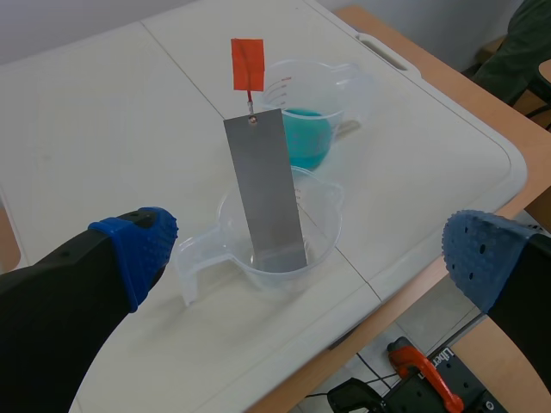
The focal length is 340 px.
(1) How far is point x=317, y=323 to point x=232, y=97? Give it in cm.
Solution: It's about 29.9 centimetres.
(2) How far is point x=93, y=142 to point x=34, y=106? Give it in cm.
Solution: It's about 10.4 centimetres.
(3) How far is point x=330, y=306 to point x=221, y=75? Give it in cm.
Solution: It's about 33.5 centimetres.
(4) What's the depth to point x=330, y=306? Give it in cm.
Solution: I'd estimate 30.3 centimetres.
(5) For this image, determine the depth of point x=34, y=106. Give it in cm.
Solution: 41.6 centimetres.
